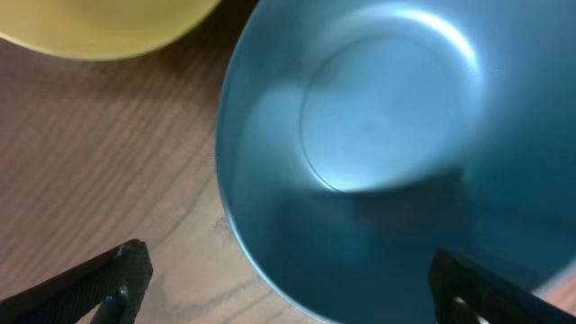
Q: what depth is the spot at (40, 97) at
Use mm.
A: 144
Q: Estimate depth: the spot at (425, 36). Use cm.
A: 15.4
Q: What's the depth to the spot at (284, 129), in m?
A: 0.153
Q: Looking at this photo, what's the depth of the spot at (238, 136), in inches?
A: 4.6
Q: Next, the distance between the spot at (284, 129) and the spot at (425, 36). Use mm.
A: 89
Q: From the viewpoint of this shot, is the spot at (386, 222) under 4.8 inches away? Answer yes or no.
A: no
